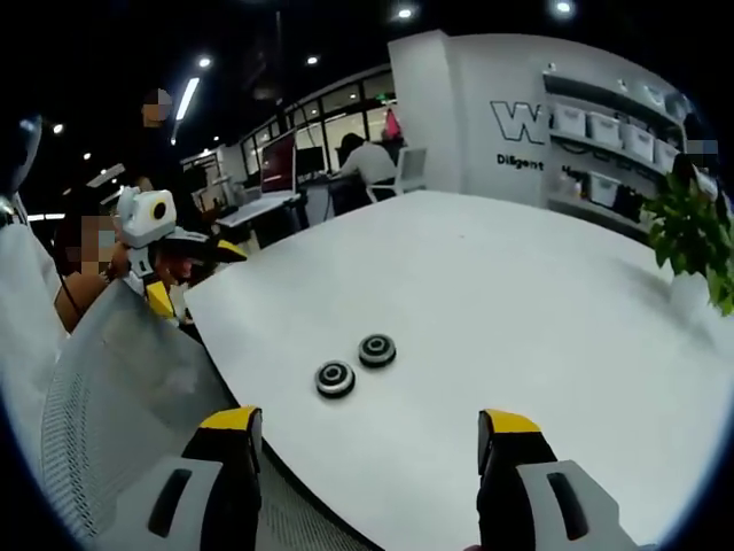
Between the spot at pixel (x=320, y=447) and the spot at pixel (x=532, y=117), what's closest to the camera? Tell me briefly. Going with the spot at pixel (x=320, y=447).
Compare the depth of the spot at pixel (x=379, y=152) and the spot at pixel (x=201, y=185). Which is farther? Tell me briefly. The spot at pixel (x=201, y=185), I'd say.
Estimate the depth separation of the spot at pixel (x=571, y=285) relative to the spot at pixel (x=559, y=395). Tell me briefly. 165 mm behind.
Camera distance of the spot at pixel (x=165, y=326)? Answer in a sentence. Its depth is about 276 mm.
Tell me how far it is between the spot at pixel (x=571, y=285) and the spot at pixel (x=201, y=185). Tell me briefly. Somewhere around 4100 mm.
